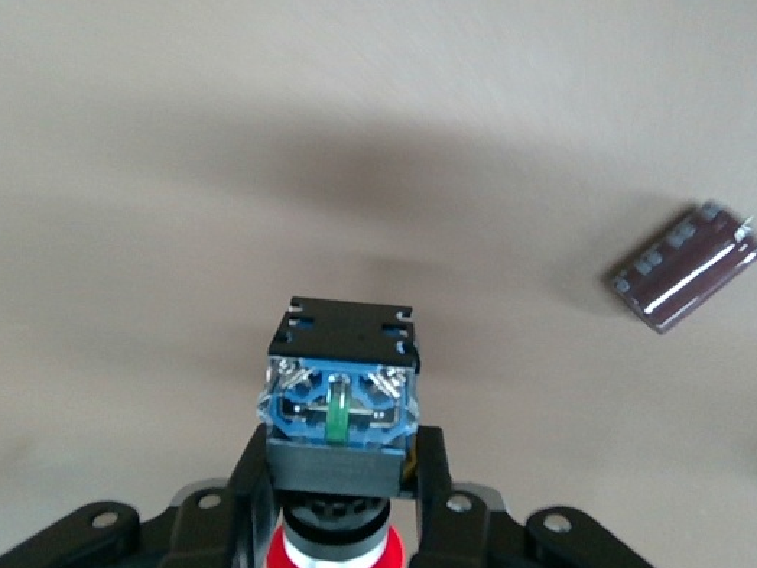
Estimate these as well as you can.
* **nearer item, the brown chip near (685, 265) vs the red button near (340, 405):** the red button
